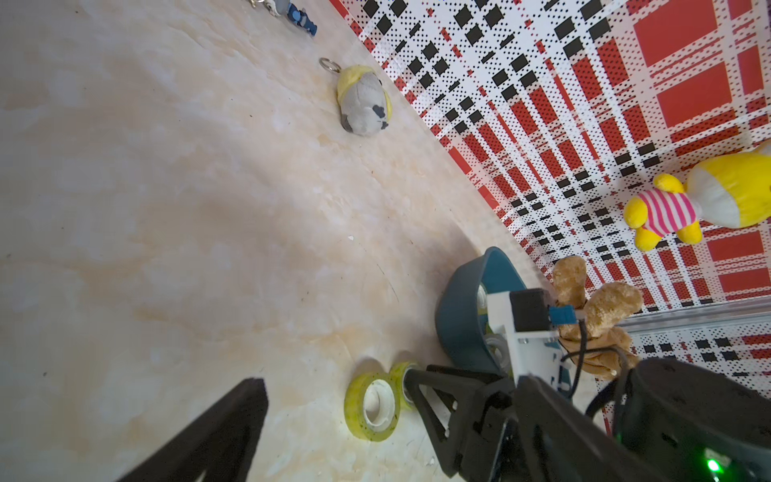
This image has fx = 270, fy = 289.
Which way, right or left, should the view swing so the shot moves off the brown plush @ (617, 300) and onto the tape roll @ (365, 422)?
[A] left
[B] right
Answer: A
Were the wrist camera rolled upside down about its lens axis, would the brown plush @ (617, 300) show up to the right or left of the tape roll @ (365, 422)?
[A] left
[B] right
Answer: A
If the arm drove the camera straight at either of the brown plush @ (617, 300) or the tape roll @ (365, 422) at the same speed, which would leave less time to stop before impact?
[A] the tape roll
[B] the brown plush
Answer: A
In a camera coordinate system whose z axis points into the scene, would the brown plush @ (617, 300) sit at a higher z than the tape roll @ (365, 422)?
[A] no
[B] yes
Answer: B
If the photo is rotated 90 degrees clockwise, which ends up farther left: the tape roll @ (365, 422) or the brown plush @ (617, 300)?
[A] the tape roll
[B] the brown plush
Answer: A
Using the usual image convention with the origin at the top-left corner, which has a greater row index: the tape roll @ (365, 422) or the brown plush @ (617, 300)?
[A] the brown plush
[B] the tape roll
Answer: B
